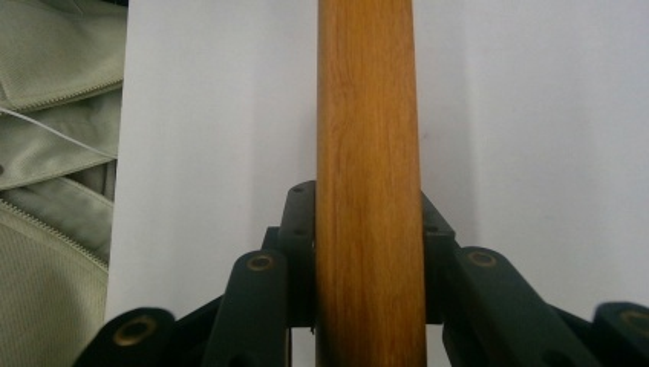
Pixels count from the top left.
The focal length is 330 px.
Query: Along the viewing direction, how far away is the rail seen at <366, 191>?
Result: 7.3 centimeters.
Query: Give me the depth of the spot at <463, 34>.
Result: 20.1 centimeters.
Query: Would the spot at <218, 283> be more than 40 centimeters from the camera in this shot? Write 1 for yes and 0 for no.
Result: 0
Query: How far does the camera sit from the spot at <381, 45>?
Result: 7.9 centimeters.
Query: Which of the spot at <308, 240> or the spot at <544, 100> is the shorter distance from the camera?
Result: The spot at <308, 240>.
Query: How far away from the viewer does the spot at <495, 269> sit?
Result: 6.9 centimeters.
